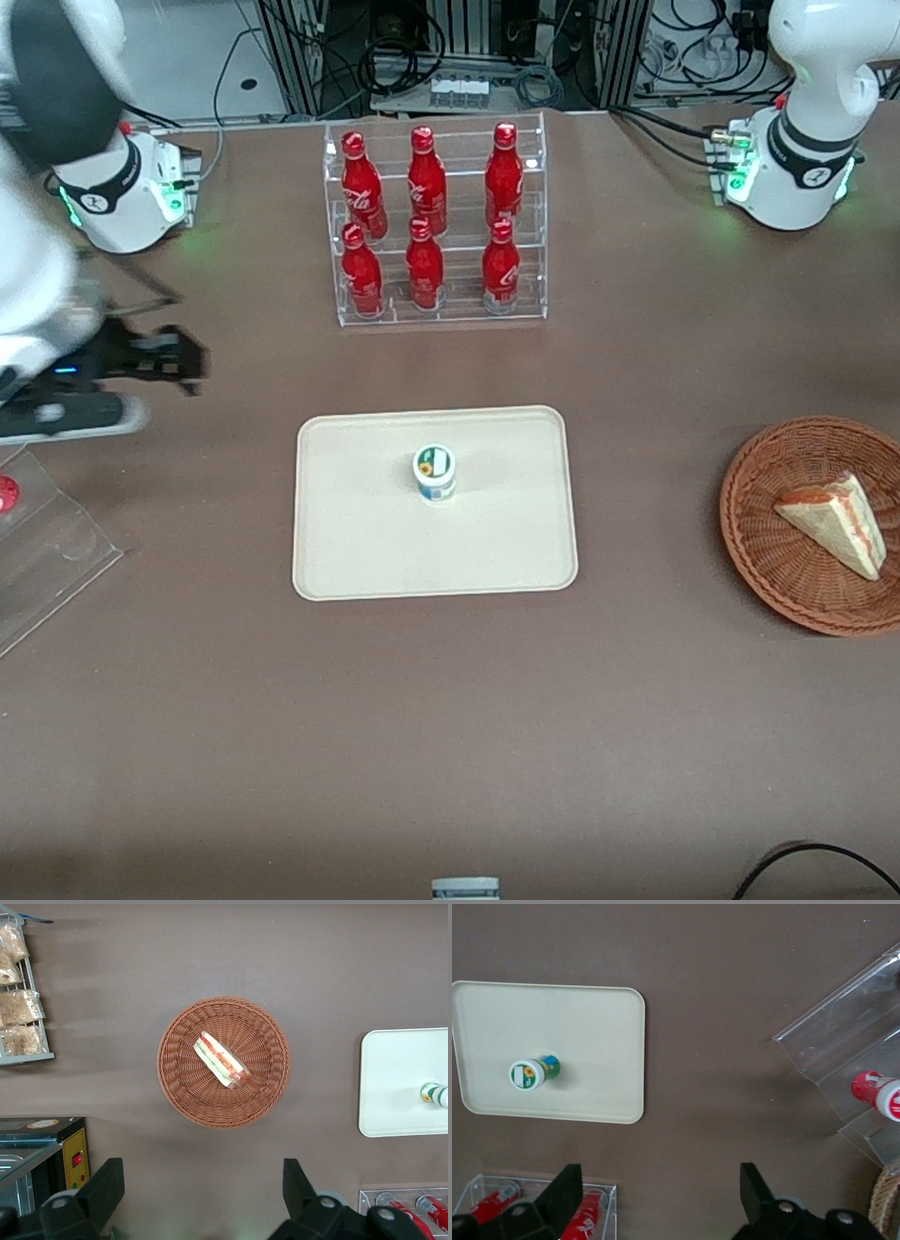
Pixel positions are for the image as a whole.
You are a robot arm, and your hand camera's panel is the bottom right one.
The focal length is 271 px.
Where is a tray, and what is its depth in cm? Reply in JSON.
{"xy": [592, 1031], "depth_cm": 52.2}
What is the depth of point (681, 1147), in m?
0.569
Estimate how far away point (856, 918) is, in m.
0.456
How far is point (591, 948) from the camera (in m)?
0.489
